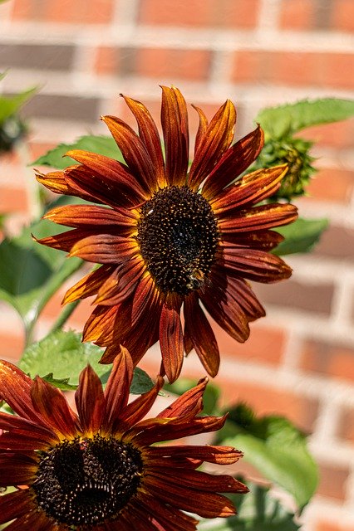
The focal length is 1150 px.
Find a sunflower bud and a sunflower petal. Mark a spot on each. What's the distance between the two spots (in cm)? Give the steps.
Sunflower bud: pixel (293, 162), depth ~ 59.8 cm
Sunflower petal: pixel (174, 135), depth ~ 56.0 cm
Difference in the image plane ~ 6.2 cm
Depth difference = 59.8 - 56.0 = 3.8 cm
Distance = sqrt(difference in the image plane**2 + depth difference**2) = sqrt(6.2**2 + 3.8**2) = 7.3 cm
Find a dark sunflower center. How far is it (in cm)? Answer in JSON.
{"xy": [87, 479], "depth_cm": 54.1}
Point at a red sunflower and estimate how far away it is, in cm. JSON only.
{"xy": [172, 234], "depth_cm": 59.1}
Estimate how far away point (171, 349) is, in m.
0.551
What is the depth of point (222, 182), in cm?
57.1
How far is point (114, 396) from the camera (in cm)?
51.1
